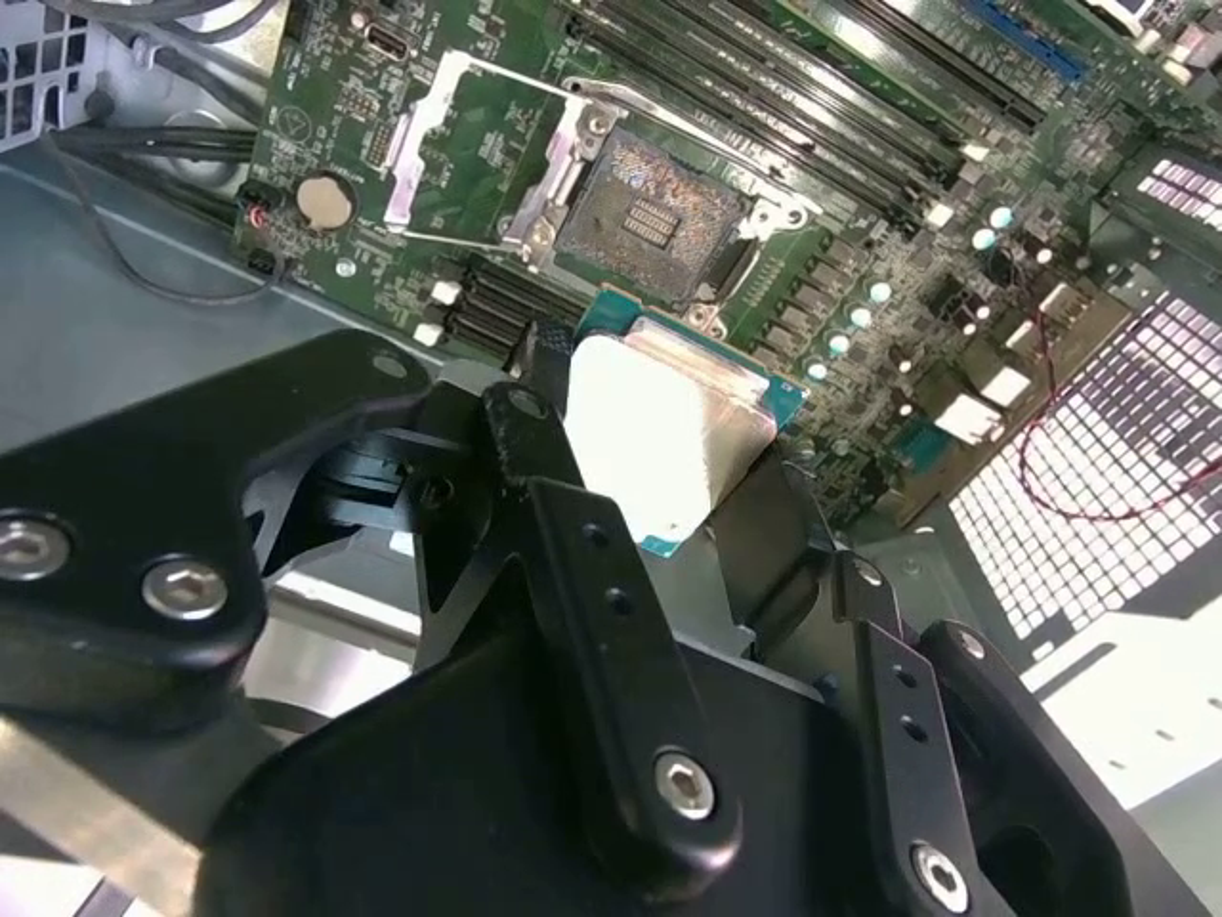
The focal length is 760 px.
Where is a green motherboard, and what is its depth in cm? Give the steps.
Location: (854, 186)
Opposite edges: (249, 261), (1089, 261)
Size in the image = 1089 - 249 = 840 px
Physical size: about 32.2 cm
Depth = focal length * physical size / size in the image = 760 * 32.2 / 840 = 29.1 cm
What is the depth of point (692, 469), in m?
0.150
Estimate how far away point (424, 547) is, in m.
0.108
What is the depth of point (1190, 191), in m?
0.245
